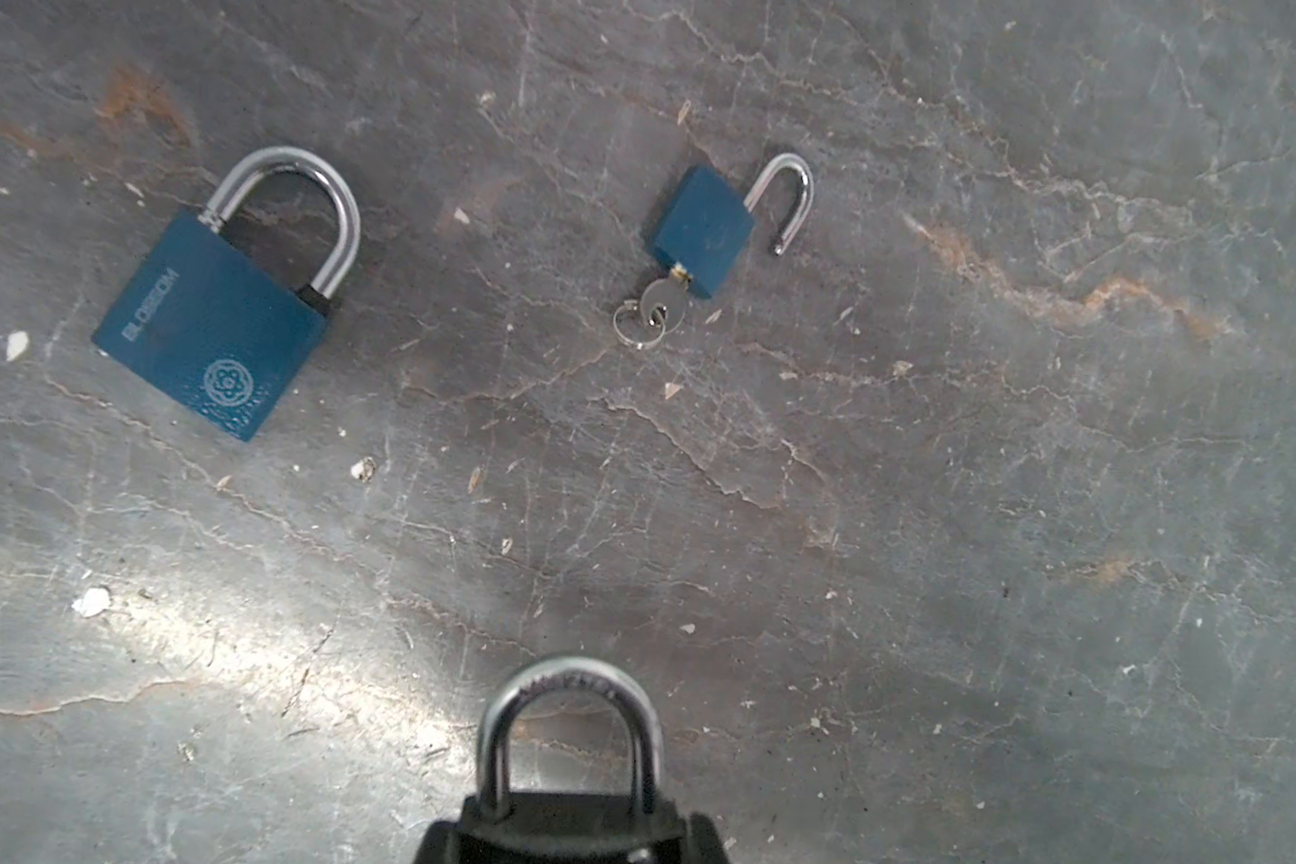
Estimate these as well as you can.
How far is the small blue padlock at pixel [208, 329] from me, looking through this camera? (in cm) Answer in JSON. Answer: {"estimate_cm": 14.4}
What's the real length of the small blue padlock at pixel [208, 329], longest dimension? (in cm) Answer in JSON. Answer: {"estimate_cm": 6.2}
